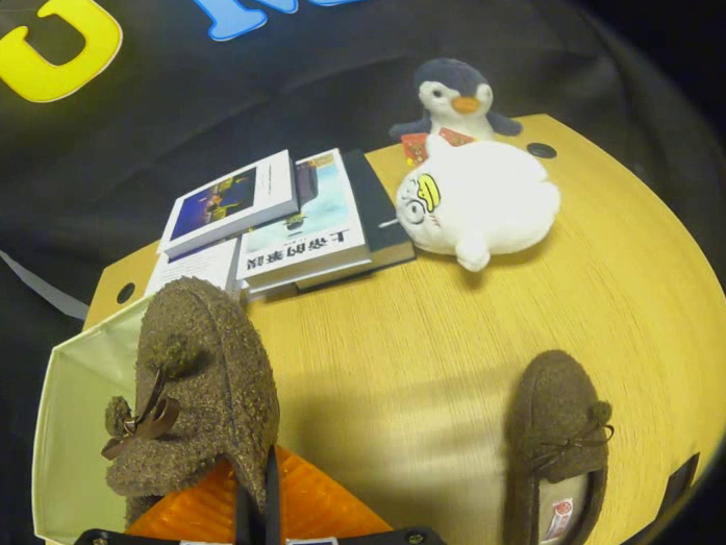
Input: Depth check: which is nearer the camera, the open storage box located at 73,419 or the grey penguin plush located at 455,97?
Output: The open storage box.
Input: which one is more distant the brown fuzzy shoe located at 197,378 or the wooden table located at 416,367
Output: The wooden table.
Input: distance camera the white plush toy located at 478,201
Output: Approx. 0.349 meters.
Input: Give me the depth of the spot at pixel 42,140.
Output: Approx. 0.457 meters.
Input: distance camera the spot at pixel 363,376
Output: Approx. 0.350 meters.
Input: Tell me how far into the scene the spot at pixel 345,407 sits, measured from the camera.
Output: Approx. 0.328 meters.
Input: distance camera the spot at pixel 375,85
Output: Approx. 0.603 meters.
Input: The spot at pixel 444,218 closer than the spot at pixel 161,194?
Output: Yes.
